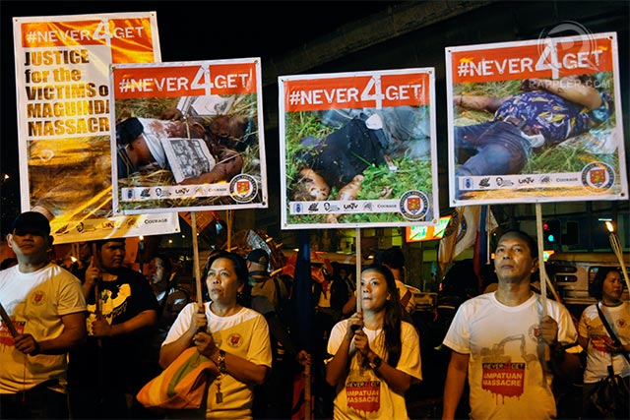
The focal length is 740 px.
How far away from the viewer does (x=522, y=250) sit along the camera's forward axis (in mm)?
5020

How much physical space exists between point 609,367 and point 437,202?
337 cm

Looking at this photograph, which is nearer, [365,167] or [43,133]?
[365,167]

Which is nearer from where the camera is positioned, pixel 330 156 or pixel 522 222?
pixel 330 156

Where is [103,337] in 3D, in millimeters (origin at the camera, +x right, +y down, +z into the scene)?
(-1844, 1117, 6426)

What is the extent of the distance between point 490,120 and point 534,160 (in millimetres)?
418

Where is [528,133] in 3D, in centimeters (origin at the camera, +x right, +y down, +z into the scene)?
(150, -54, 520)

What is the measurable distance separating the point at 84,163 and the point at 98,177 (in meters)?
0.18

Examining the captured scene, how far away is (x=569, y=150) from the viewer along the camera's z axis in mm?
5113

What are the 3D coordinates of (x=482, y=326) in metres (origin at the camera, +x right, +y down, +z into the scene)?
(1.14, 0.79, 5.02)

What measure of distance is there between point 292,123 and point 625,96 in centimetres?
1626

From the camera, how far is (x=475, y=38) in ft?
68.8

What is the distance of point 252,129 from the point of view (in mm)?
5734

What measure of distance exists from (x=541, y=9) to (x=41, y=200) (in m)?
16.8

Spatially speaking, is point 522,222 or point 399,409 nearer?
point 399,409

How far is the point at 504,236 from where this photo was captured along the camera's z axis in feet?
16.7

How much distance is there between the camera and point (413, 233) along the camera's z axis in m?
29.0

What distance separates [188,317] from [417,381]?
1.73 metres

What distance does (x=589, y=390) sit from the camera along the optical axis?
819cm

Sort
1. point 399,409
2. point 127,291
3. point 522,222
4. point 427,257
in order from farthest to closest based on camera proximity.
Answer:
point 427,257 > point 522,222 > point 127,291 > point 399,409

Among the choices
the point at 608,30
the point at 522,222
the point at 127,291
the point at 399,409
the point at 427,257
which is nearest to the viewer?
the point at 399,409

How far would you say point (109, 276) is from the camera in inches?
263

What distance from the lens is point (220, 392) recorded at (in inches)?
206
